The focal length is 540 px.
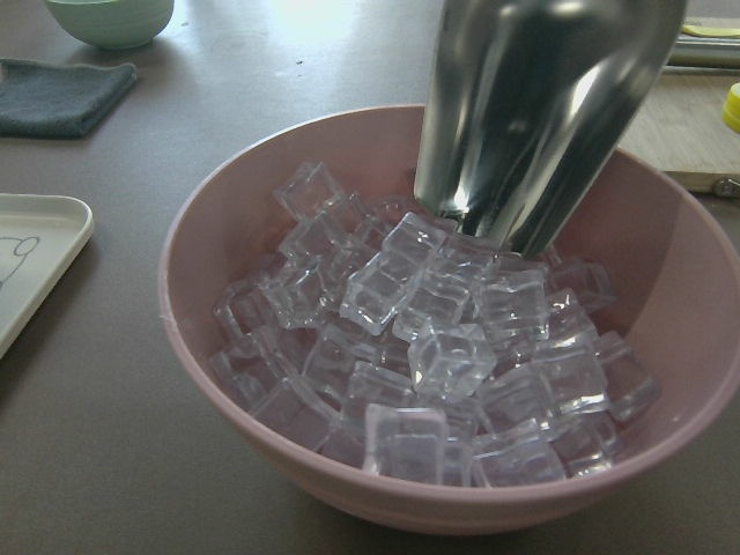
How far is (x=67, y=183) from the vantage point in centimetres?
39.1

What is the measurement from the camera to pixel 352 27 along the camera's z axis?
623mm

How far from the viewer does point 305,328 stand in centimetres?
21.1

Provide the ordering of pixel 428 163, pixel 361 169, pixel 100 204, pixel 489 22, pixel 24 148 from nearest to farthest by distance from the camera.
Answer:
pixel 489 22
pixel 428 163
pixel 361 169
pixel 100 204
pixel 24 148

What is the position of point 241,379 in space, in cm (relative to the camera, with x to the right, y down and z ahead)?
(-4.8, 3.6, 19.8)

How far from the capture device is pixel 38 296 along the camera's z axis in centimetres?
29.3

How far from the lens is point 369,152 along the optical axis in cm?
26.6

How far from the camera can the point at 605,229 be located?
0.803 feet

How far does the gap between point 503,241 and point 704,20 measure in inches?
21.02

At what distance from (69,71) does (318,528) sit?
0.50m

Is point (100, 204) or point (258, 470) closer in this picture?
point (258, 470)

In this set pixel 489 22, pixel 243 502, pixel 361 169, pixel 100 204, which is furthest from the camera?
pixel 100 204

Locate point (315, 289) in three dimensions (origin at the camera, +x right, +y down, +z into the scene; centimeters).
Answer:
(-2.3, 0.4, 22.4)

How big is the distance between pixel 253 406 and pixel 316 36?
52.2 centimetres

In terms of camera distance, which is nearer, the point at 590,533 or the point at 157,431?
the point at 590,533

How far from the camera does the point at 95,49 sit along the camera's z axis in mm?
577

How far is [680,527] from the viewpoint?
0.21 metres

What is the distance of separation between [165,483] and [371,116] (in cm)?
19.0

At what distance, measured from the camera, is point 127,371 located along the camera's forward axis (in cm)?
26.8

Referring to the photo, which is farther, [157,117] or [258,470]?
[157,117]

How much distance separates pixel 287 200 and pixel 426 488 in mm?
153

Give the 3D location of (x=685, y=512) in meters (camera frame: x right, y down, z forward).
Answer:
(0.127, 0.094, 0.216)

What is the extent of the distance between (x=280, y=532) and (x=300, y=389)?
69 millimetres
